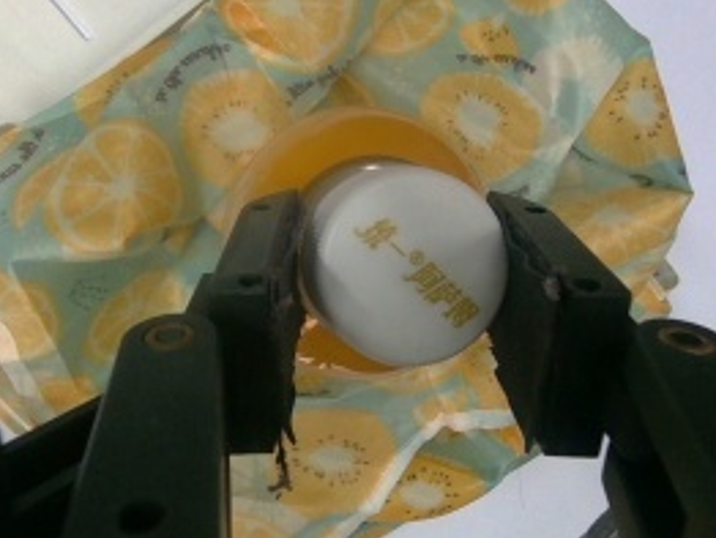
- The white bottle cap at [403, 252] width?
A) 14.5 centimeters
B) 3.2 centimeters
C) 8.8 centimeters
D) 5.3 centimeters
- B)
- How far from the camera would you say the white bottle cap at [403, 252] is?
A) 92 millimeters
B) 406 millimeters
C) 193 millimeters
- A)
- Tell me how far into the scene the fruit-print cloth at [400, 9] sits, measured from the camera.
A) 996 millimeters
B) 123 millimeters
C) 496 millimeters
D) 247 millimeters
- D)
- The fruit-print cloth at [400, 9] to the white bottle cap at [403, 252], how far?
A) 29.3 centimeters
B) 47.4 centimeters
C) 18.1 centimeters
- C)
